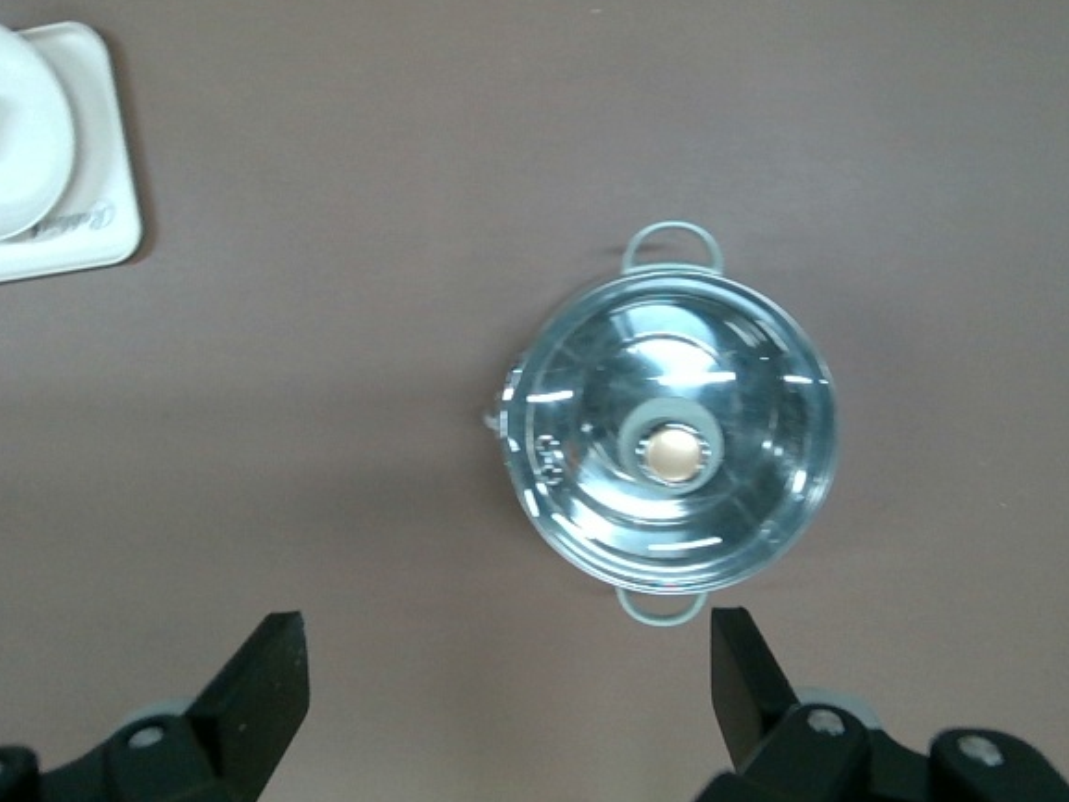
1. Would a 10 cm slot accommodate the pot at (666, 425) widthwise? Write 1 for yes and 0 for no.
0
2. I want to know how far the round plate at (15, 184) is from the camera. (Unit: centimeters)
The camera is 68.1 cm from the round plate at (15, 184).
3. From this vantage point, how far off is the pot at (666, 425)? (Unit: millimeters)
The camera is 483 mm from the pot at (666, 425).
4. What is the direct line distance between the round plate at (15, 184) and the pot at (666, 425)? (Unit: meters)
Looks like 0.661 m.
